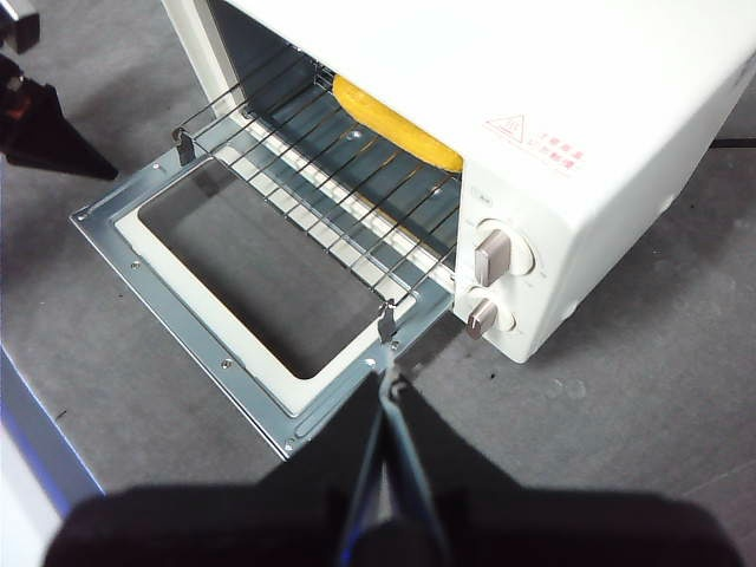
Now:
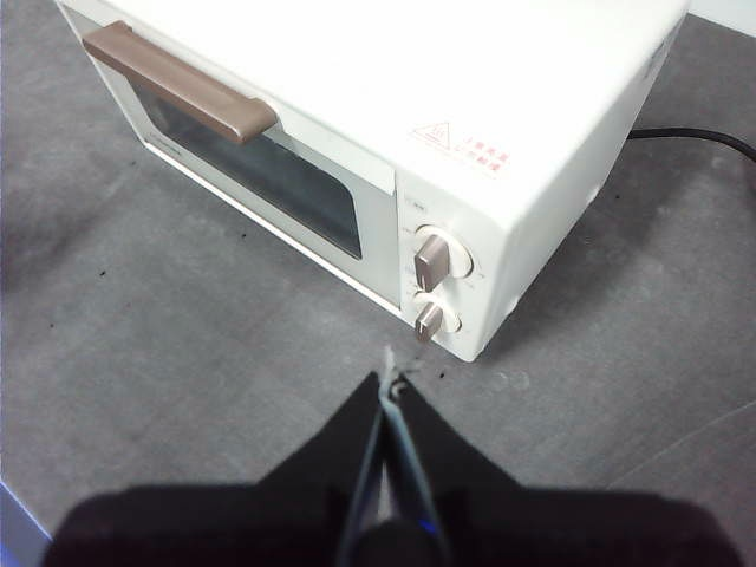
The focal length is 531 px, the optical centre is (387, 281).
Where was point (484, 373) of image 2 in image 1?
[538, 378]
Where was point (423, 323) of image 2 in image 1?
[476, 318]
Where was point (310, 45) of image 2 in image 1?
[387, 33]
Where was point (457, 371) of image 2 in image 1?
[509, 373]
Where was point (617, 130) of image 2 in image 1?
[698, 139]
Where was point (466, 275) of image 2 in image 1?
[525, 274]
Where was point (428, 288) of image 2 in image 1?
[485, 284]
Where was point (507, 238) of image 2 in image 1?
[575, 236]
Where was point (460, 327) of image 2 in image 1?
[514, 327]
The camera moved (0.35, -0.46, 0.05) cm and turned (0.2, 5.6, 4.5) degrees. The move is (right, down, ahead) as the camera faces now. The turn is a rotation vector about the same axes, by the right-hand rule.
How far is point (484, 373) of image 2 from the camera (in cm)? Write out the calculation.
Same point in image 1: (538, 378)
Lens distortion: small
Corrected for the turn = (538, 378) rotated by (-0.2, -5.6, -4.5) degrees = (490, 368)
Parallax in x = 490 - 484 = 6 px, too small to triangulate
Depth ≈ 41.1 cm
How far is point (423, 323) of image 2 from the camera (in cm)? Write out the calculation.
Same point in image 1: (476, 318)
Lens distortion: small
Corrected for the turn = (476, 318) rotated by (-0.2, -5.6, -4.5) degrees = (426, 314)
Parallax in y = 314 - 323 = -9 px, too small to triangulate
Depth ≈ 33.2 cm
